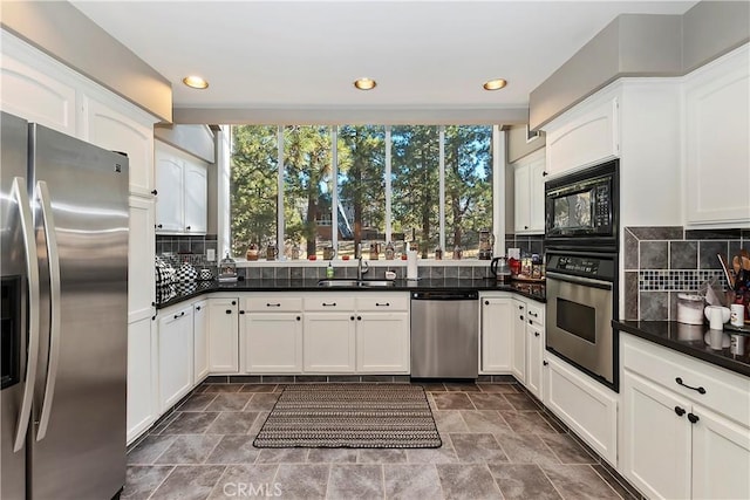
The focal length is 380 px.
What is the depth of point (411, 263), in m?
3.998
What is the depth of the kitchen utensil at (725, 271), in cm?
199.2
